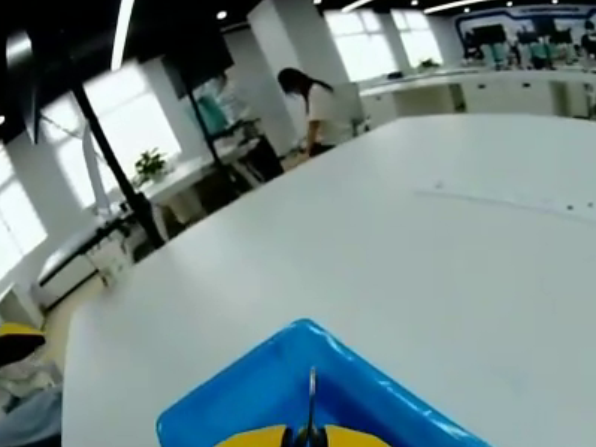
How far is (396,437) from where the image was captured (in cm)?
13.8

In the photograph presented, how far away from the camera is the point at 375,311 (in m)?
0.255

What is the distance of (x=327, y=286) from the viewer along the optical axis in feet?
1.028

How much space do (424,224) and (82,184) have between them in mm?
4324

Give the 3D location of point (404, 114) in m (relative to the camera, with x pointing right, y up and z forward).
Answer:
(1.021, 1.100, 2.857)

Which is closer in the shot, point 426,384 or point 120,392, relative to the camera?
point 426,384

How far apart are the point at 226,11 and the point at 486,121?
13.580ft

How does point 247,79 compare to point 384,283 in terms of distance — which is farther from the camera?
point 247,79

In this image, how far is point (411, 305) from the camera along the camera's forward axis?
245mm

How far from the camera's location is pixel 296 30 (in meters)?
3.478

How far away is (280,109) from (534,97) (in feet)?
11.733

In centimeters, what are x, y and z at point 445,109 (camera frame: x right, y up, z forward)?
(164.3, 134.5, 314.5)

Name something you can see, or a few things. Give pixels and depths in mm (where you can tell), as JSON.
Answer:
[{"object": "container", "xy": [418, 438], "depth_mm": 118}, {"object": "tweezers", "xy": [312, 407]}]

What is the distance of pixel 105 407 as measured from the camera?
24.7 cm

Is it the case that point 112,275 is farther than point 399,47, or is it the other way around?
point 399,47

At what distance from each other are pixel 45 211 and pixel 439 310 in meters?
4.529

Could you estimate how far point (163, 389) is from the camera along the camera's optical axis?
0.250 m

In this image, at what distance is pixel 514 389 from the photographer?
14.0 cm
